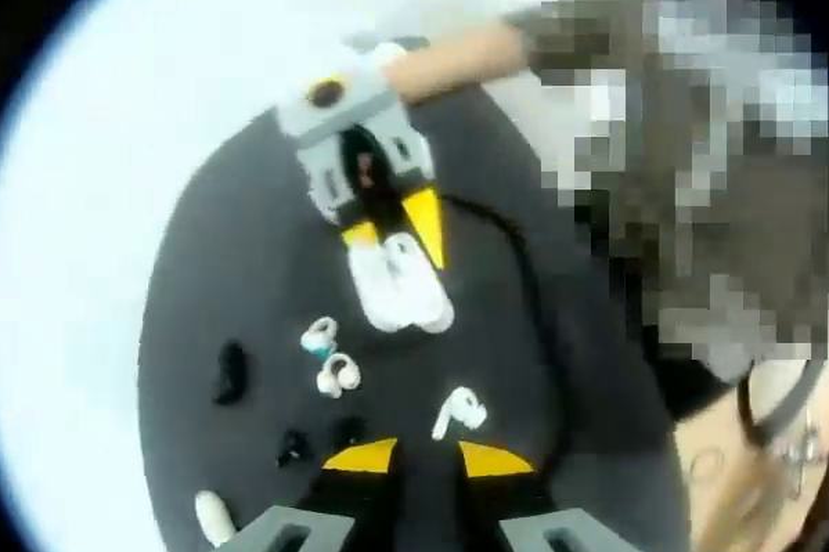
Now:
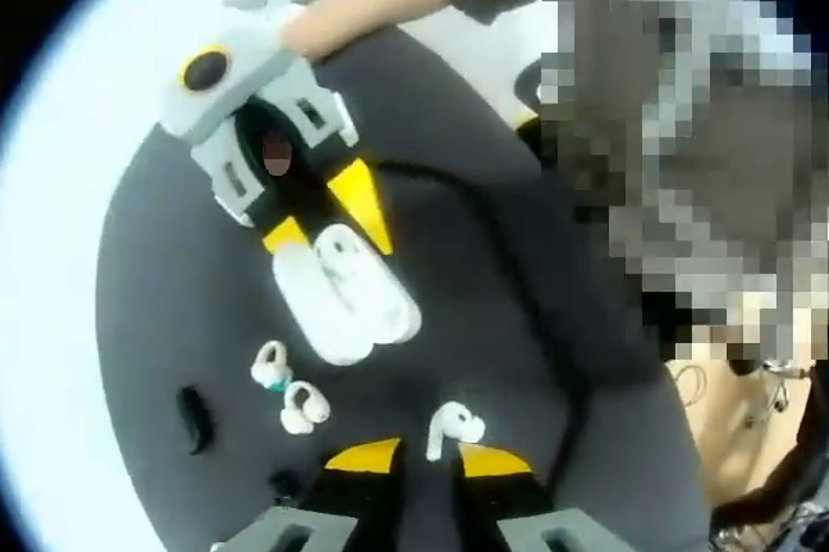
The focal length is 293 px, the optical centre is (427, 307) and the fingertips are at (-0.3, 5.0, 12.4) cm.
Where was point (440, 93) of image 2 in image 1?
[504, 149]
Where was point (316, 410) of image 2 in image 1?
[348, 378]
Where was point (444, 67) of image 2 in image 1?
[511, 127]
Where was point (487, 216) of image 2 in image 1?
[520, 250]
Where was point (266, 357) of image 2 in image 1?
[318, 328]
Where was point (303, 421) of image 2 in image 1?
[335, 385]
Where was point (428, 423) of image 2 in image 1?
[440, 404]
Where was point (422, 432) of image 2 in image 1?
[433, 412]
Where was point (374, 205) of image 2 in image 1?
[436, 227]
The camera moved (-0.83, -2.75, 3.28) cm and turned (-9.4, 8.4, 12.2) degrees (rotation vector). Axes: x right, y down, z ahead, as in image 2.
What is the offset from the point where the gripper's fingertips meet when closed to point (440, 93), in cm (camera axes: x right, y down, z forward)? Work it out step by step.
Same point in image 1: (504, 149)
Lens distortion: too large to triangulate
Depth: about 15.1 cm
Right of the camera: about 0.9 cm
Down from the camera: about -13.7 cm
Offset = (right, down, depth) - fingertips = (0.9, -13.7, 15.1) - (-0.3, 5.0, 12.4) = (1.2, -18.7, 2.7) cm
Between the fingers? no
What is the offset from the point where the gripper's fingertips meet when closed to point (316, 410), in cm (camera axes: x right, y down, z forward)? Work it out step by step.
Same point in image 1: (348, 378)
Lens distortion: too large to triangulate
Depth: about 13.5 cm
Right of the camera: about -5.7 cm
Down from the camera: about 5.2 cm
Offset = (right, down, depth) - fingertips = (-5.7, 5.2, 13.5) - (-0.3, 5.0, 12.4) = (-5.4, 0.2, 1.1) cm
Between the fingers? no
